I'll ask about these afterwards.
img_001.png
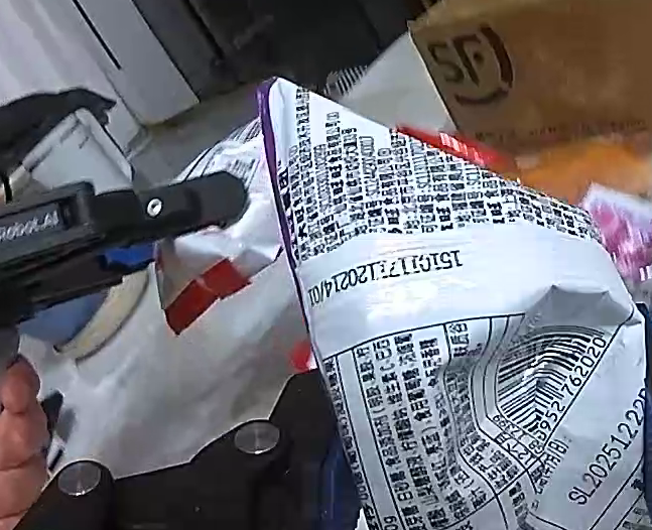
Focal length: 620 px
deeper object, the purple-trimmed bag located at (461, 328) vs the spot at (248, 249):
The spot at (248, 249)
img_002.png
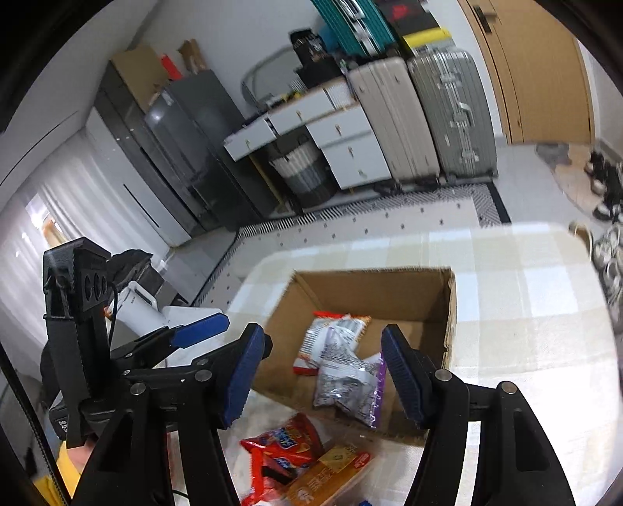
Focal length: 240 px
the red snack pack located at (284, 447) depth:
22 centimeters
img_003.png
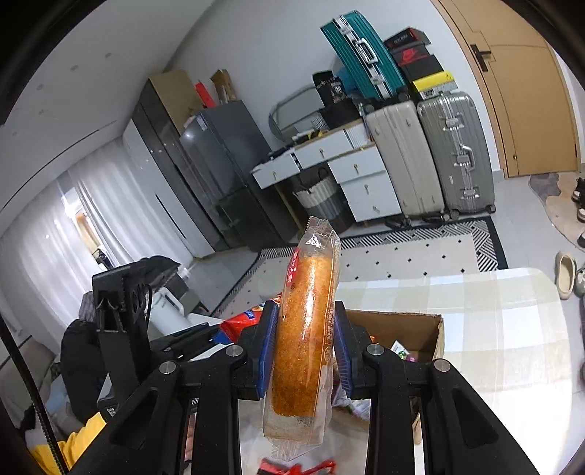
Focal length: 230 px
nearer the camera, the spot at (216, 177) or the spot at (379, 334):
The spot at (379, 334)
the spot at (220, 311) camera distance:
203 centimeters
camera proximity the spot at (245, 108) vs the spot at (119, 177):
The spot at (245, 108)
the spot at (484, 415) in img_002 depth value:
6 centimeters
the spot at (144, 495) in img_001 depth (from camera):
8 centimeters
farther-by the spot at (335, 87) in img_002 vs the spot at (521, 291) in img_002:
105 centimeters
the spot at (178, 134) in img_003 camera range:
227 centimeters
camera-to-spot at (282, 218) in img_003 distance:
251 centimeters
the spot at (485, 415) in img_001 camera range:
9 centimeters
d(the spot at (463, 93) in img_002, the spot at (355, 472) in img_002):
173 centimeters
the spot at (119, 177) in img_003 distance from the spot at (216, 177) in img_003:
225 centimeters
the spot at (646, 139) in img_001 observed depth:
31 centimeters
